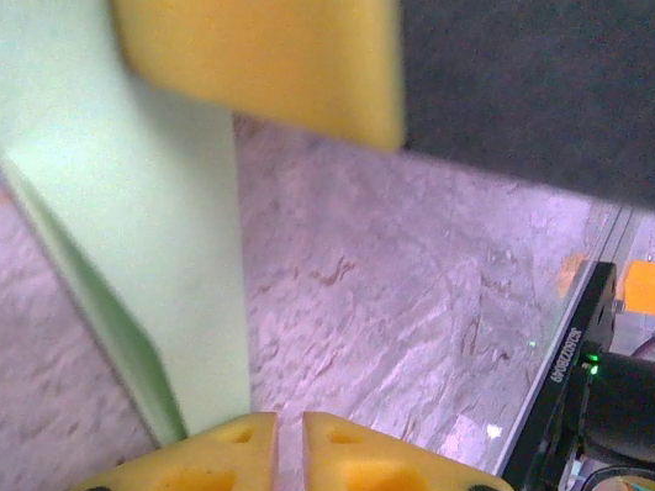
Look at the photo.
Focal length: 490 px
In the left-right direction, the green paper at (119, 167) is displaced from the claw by 2.4 centimeters left.
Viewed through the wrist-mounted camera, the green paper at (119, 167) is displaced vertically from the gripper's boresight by 5.3 centimeters up.
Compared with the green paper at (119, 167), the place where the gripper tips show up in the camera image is lower.
